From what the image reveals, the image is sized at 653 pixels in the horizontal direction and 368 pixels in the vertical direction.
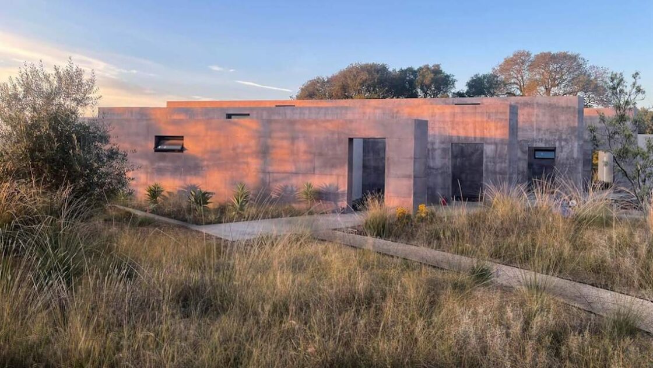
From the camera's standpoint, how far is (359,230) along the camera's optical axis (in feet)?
30.2

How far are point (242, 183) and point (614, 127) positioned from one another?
1139cm

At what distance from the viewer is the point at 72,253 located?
184 inches

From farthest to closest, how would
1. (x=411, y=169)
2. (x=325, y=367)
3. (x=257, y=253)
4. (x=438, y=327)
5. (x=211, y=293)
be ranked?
(x=411, y=169)
(x=257, y=253)
(x=211, y=293)
(x=438, y=327)
(x=325, y=367)

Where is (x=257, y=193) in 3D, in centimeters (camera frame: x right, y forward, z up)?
(-206, 1350, -27)

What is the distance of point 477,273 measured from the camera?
507cm

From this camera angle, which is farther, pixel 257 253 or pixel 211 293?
pixel 257 253

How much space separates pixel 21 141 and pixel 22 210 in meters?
2.16

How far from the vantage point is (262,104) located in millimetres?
25906

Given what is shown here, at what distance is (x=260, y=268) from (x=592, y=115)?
867 inches

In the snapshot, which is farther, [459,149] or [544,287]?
[459,149]

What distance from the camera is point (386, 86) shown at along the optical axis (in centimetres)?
4038

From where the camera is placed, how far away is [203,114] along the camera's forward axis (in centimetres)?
2234

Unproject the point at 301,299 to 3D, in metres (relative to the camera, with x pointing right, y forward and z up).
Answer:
(-0.22, 4.11, -1.04)

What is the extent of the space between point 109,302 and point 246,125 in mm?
10491

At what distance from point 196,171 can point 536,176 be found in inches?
572

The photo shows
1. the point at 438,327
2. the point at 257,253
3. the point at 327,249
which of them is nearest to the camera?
the point at 438,327

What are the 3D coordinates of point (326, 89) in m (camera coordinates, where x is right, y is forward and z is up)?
(-0.03, 41.97, 8.72)

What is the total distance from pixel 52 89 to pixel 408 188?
838 centimetres

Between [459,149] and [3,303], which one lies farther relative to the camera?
[459,149]

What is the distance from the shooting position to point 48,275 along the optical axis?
13.7 ft

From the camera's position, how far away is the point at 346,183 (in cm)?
1273

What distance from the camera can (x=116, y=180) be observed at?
29.1 feet
